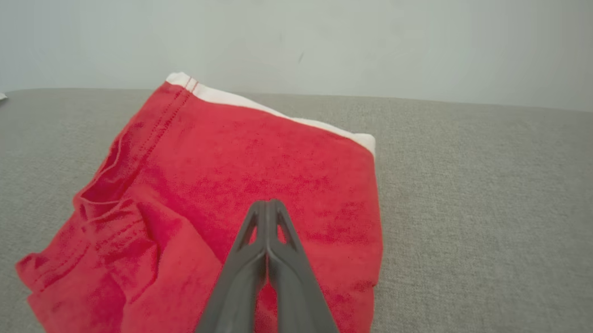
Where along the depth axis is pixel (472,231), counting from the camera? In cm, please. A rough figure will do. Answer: Estimated at 17 cm.
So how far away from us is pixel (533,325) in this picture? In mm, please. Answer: It's roughly 128 mm from the lens.
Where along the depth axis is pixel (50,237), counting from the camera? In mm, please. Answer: 177 mm, roughly.
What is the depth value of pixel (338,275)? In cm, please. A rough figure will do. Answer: It's roughly 13 cm from the lens.
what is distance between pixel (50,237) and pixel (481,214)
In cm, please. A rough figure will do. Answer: 29 cm
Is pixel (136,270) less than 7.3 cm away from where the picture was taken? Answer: No
